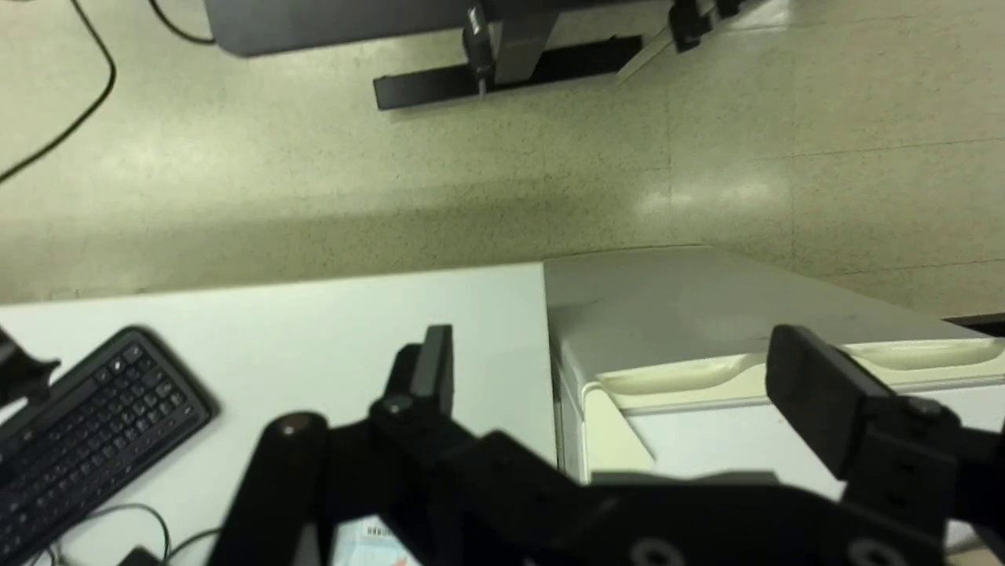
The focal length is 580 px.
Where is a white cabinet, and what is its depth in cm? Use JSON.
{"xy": [723, 441], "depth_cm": 60.8}
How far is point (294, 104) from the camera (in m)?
1.374
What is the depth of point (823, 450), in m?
0.135
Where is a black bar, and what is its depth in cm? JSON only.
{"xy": [423, 87], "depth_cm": 130.6}
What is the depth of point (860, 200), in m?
1.399
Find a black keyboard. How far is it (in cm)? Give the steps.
Pixel: (102, 441)
Edge pixels: (44, 401), (116, 494)
Apparent size = √((116 - 44)² + (494 - 401)²) = 118 px
Actual size ≈ 14.3 cm
Distance from the camera = focal length · actual size / apparent size = 580 · 14.3 / 118 = 70.3 cm
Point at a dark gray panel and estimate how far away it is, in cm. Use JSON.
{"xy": [338, 23], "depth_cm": 48.5}
